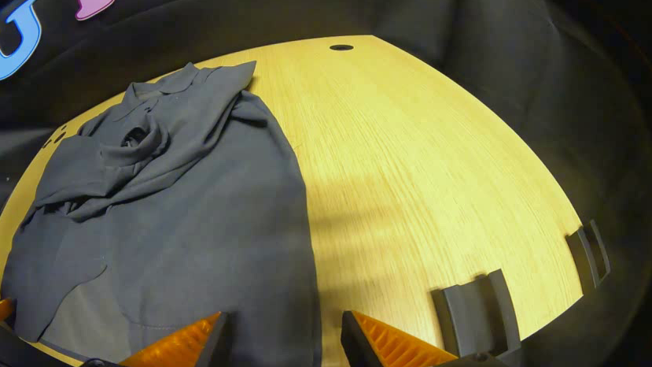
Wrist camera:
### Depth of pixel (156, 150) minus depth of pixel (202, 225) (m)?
Roughly 0.038 m.

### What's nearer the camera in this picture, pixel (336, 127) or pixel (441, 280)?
Pixel (441, 280).

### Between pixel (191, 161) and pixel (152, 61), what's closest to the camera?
Pixel (191, 161).

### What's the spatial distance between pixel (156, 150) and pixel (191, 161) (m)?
Roughly 0.046 m.

